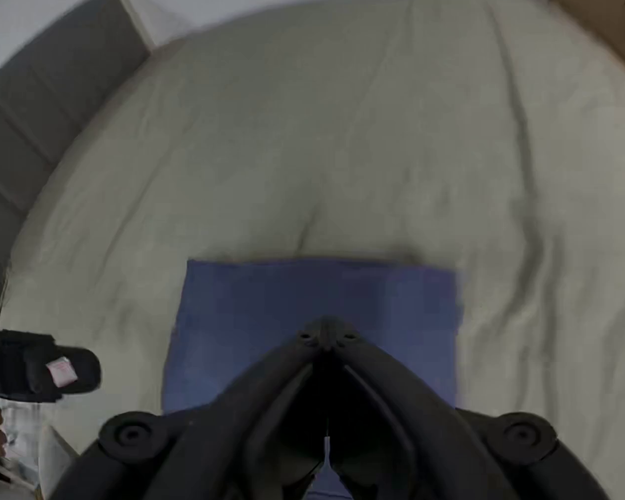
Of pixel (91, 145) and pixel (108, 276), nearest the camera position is pixel (108, 276).
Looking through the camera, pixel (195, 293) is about 24.2 cm away.
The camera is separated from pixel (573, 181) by 19.2 cm.
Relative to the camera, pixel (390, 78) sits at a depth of 31.0 cm.
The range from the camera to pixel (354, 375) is 7.9 cm.
